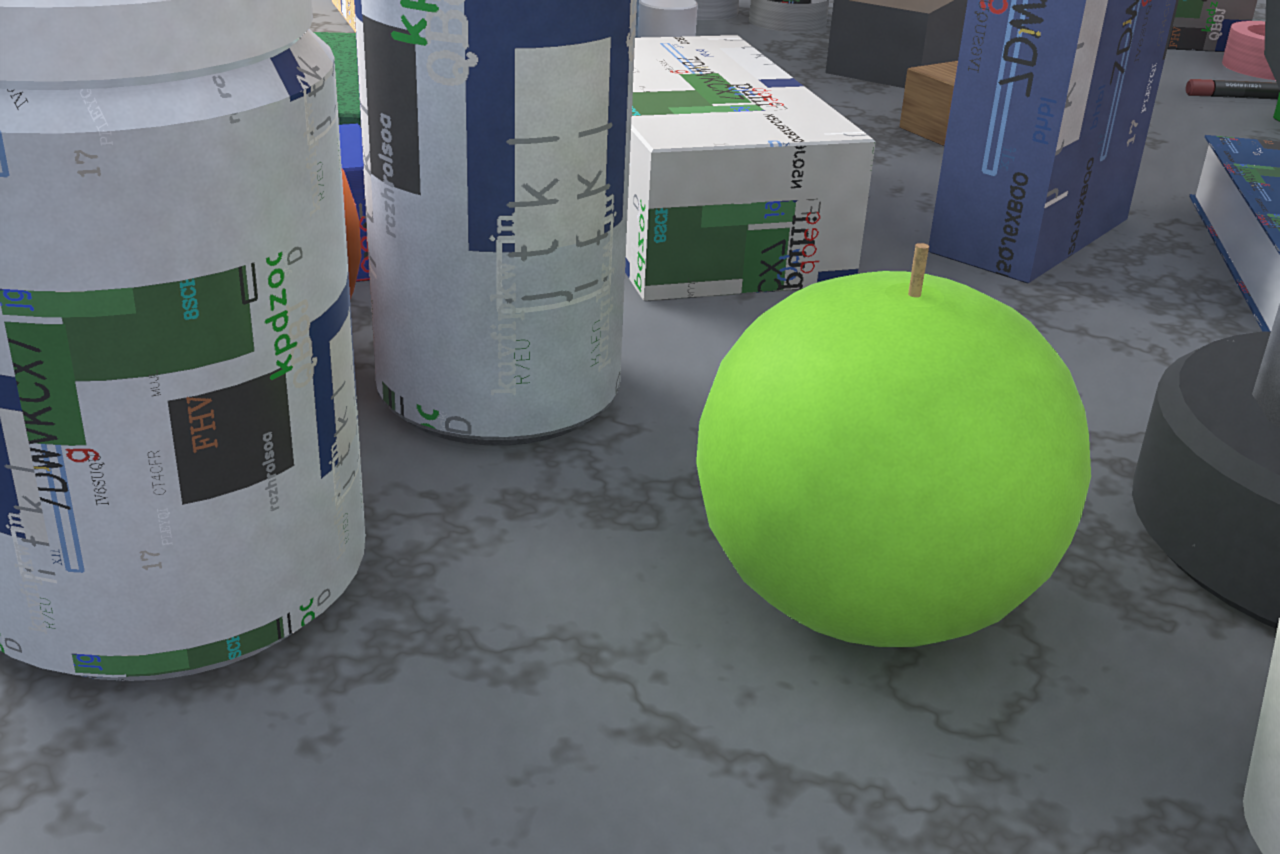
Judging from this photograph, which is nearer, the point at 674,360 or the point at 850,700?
the point at 850,700

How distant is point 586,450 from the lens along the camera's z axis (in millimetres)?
353

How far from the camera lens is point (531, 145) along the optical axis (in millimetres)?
311

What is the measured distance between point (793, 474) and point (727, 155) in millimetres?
186

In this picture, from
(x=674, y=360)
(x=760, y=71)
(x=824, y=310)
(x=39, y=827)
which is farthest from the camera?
(x=760, y=71)

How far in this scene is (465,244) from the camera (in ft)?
1.05

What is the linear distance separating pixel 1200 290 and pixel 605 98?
0.804ft

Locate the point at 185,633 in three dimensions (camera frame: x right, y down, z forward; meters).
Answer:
(-0.086, 0.039, 0.259)

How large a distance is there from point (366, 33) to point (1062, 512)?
0.604 ft

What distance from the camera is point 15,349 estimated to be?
0.23m

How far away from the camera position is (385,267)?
33.7cm

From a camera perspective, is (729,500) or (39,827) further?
(729,500)

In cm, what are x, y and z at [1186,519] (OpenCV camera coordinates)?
(12.2, 2.1, 30.8)

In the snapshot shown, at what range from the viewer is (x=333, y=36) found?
1.830ft

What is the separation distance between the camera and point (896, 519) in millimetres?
247

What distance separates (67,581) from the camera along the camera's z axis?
25.0cm

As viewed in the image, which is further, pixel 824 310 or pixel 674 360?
pixel 674 360

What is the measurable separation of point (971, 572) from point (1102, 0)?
0.806ft

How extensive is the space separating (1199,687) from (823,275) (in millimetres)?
201

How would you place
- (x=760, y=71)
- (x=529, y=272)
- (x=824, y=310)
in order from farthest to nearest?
(x=760, y=71) → (x=529, y=272) → (x=824, y=310)

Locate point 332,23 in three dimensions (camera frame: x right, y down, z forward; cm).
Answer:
(-16.0, -21.0, 71.7)

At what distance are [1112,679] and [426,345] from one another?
0.17 metres

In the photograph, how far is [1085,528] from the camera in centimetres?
33.2
